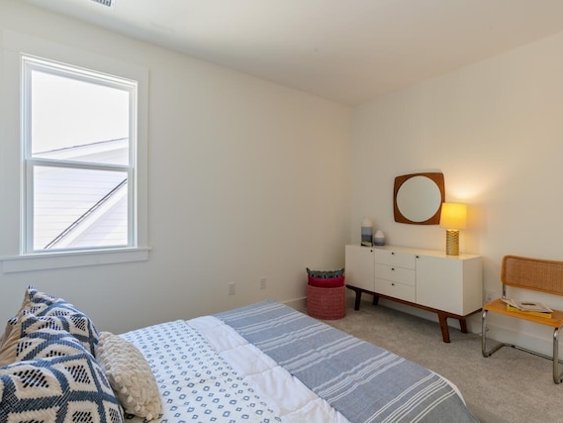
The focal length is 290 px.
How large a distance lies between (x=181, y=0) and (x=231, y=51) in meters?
0.69

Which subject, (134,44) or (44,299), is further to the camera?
(134,44)

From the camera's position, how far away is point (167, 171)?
259 centimetres

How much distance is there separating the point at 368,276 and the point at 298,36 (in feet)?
8.27

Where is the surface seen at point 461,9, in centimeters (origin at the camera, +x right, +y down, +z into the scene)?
(126, -142, 214)

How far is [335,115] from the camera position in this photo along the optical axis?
392 cm

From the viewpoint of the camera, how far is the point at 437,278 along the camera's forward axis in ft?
9.14

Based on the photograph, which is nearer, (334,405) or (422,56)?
(334,405)

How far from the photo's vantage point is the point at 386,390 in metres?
1.19

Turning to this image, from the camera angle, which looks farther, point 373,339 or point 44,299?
point 373,339

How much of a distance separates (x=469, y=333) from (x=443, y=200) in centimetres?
132

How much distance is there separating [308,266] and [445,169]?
1.85m

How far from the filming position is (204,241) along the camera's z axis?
9.25 feet

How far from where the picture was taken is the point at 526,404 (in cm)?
191

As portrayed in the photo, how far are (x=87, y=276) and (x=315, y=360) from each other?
187cm

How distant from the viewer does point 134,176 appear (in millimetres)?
2465

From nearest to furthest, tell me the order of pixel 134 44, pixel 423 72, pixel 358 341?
pixel 358 341, pixel 134 44, pixel 423 72

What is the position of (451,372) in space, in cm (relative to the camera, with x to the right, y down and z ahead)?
(126, 120, 225)

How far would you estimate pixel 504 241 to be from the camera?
2.78 m

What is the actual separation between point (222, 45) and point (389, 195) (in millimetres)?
2505

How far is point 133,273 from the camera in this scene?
95.8 inches

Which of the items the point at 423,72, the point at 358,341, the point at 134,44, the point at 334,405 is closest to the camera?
the point at 334,405

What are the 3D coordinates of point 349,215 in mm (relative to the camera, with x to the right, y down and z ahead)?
(927, 54, 4083)
